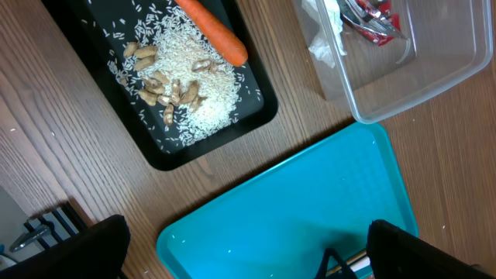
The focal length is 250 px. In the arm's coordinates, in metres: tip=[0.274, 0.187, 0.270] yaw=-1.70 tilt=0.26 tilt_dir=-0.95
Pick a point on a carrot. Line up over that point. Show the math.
Carrot: at (226, 43)
Spot straight below the gripper: (211, 111)
Error right in the image ~ 0.020 m
Error up in the image ~ 0.088 m
Image right, in the arm's axes = (cos(yaw), sin(yaw)) = (cos(-1.70), sin(-1.70)) = (-0.129, -0.992)
Image up, in the arm's axes = (-sin(yaw), cos(yaw)) = (0.992, -0.129)
Move = error right * image right + error up * image up = 0.020 * (-0.129, -0.992) + 0.088 * (0.992, -0.129) = (0.085, -0.031) m
Target = tip + move = (0.274, 0.187) + (0.085, -0.031) = (0.359, 0.156) m
Distance to move = sqrt(0.085**2 + (-0.031)**2) = 0.090 m
Lined up before moving (within 0.02 m)? 0.090 >= 0.02, so no
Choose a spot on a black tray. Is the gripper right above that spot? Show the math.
Black tray: at (167, 155)
Spot straight below the gripper: (211, 111)
Error right in the image ~ -0.063 m
Error up in the image ~ -0.063 m
Image right, in the arm's axes = (cos(yaw), sin(yaw)) = (cos(-1.70), sin(-1.70)) = (-0.129, -0.992)
Image up, in the arm's axes = (-sin(yaw), cos(yaw)) = (0.992, -0.129)
Move = error right * image right + error up * image up = -0.063 * (-0.129, -0.992) + (-0.063) * (0.992, -0.129) = (-0.054, 0.071) m
Target = tip + move = (0.274, 0.187) + (-0.054, 0.071) = (0.220, 0.258) m
Distance to move = sqrt((-0.054)**2 + 0.071**2) = 0.089 m
Lined up (within 0.02 m)? 0.089 >= 0.02, so no
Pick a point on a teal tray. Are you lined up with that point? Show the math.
Teal tray: at (302, 210)
Spot straight below the gripper: (211, 111)
Error right in the image ~ 0.148 m
Error up in the image ~ -0.172 m
Image right, in the arm's axes = (cos(yaw), sin(yaw)) = (cos(-1.70), sin(-1.70)) = (-0.129, -0.992)
Image up, in the arm's axes = (-sin(yaw), cos(yaw)) = (0.992, -0.129)
Move = error right * image right + error up * image up = 0.148 * (-0.129, -0.992) + (-0.172) * (0.992, -0.129) = (-0.190, -0.125) m
Target = tip + move = (0.274, 0.187) + (-0.190, -0.125) = (0.084, 0.062) m
Distance to move = sqrt((-0.190)**2 + (-0.125)**2) = 0.227 m
Lined up (within 0.02 m)? 0.227 >= 0.02, so no
